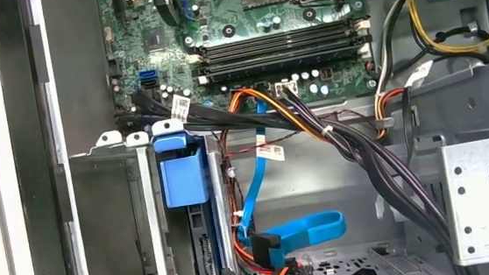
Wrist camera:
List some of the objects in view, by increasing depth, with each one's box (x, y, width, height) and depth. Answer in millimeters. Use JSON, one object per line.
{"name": "blue plastic drive bracket", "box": [152, 132, 40, 21], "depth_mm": 186}
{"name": "blue plastic drive bracket", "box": [160, 147, 49, 61], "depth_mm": 191}
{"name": "blue plastic drive bracket", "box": [260, 211, 86, 57], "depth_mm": 209}
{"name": "black cable bundle", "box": [401, 87, 13, 79], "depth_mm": 249}
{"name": "black cable bundle", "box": [115, 90, 182, 41], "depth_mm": 265}
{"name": "yellow cable", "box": [235, 88, 92, 53], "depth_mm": 270}

